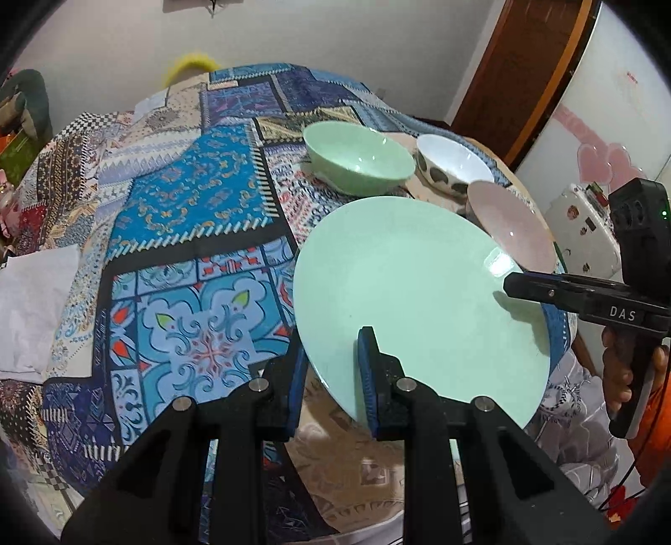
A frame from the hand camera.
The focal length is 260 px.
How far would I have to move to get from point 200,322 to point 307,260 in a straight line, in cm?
approx. 12 centimeters
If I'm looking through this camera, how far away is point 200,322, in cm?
approx. 19 centimeters
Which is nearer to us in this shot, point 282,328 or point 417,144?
point 282,328
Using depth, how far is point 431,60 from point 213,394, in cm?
approx. 227 centimeters
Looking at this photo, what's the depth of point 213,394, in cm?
approx. 16 centimeters
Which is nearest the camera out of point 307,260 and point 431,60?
point 307,260
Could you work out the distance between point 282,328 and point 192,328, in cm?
approx. 8 centimeters
